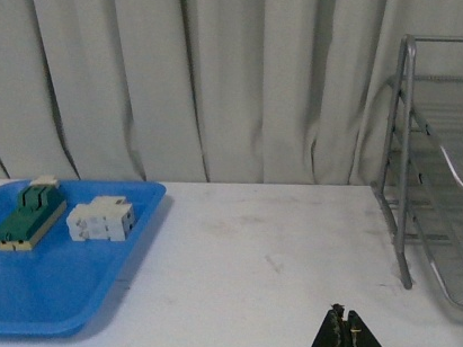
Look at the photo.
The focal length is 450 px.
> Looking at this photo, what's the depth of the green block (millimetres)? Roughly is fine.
The green block lies at roughly 595 mm from the camera.
